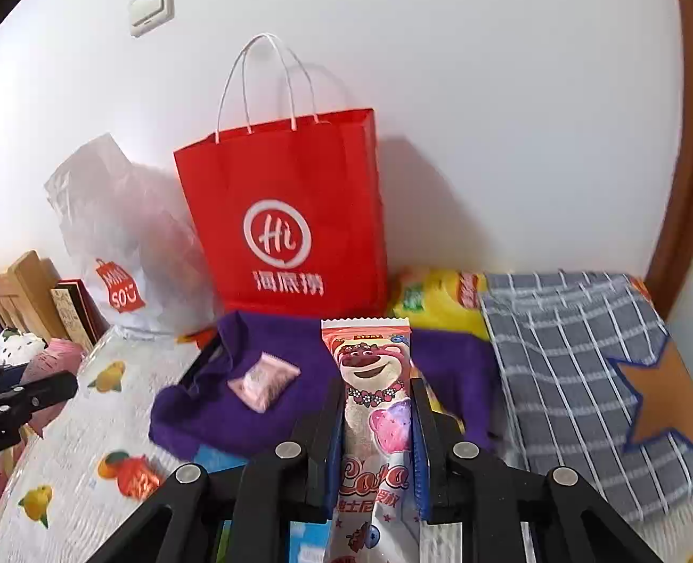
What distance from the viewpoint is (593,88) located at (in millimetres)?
280

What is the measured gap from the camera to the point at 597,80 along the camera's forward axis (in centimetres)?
27.2

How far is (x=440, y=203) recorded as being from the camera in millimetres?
425

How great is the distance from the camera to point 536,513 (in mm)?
55

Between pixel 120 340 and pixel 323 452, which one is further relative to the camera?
pixel 120 340

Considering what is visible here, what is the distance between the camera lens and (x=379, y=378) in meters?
0.111

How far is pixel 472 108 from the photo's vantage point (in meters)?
0.345

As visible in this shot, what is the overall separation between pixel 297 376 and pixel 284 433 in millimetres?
81

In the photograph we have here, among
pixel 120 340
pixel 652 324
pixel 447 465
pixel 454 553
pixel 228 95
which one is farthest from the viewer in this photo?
pixel 120 340

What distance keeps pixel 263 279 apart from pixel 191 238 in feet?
0.497

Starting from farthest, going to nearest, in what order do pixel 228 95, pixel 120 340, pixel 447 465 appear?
pixel 120 340, pixel 228 95, pixel 447 465

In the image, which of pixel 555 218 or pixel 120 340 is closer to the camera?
pixel 555 218

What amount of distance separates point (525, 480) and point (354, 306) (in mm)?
339

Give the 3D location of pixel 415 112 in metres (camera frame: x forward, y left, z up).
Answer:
(0.363, -0.081, 0.212)

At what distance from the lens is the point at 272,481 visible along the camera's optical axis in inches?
2.56

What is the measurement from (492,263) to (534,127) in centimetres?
21.1

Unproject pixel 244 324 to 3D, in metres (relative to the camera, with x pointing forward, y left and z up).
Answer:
(0.447, 0.145, -0.059)

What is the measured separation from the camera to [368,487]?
0.277 feet

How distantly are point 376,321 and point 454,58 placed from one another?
351 mm

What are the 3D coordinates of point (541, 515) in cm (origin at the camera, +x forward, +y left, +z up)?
(5.4, -4.6, -5.7)

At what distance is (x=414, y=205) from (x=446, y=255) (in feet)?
0.296

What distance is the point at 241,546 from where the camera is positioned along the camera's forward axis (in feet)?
0.148

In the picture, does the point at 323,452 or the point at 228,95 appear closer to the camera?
the point at 323,452
